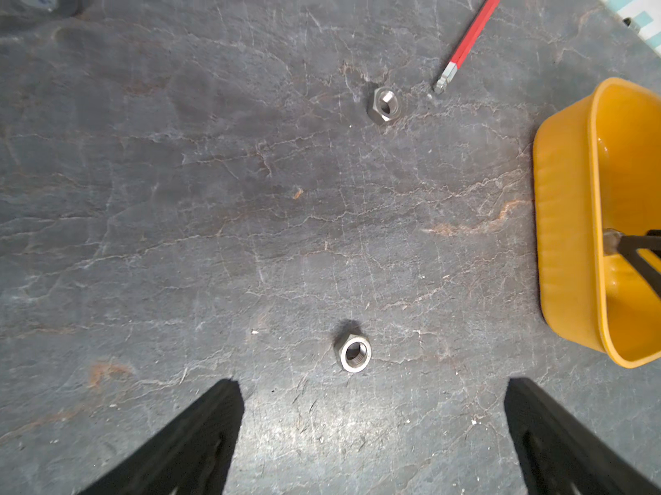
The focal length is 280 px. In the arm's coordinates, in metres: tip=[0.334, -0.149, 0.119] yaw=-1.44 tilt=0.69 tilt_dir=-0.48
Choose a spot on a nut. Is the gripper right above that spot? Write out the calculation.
Nut: at (383, 105)
Where the gripper would land: (301, 331)
Offset right in the image: about 0.059 m
Offset up in the image: about 0.160 m
Image right, in the arm's axes = (cos(yaw), sin(yaw)) = (cos(-1.44), sin(-1.44)) = (0.130, -0.991)
Image up, in the arm's axes = (-sin(yaw), cos(yaw)) = (0.991, 0.130)
Move = offset right * image right + offset up * image up = 0.059 * (0.130, -0.991) + 0.160 * (0.991, 0.130) = (0.166, -0.038) m
Target = tip + move = (0.334, -0.149) + (0.166, -0.038) = (0.500, -0.187) m
Distance to move = sqrt(0.166^2 + (-0.038)^2) = 0.170 m
Lined up (within 0.02 m)? 0.170 >= 0.02, so no
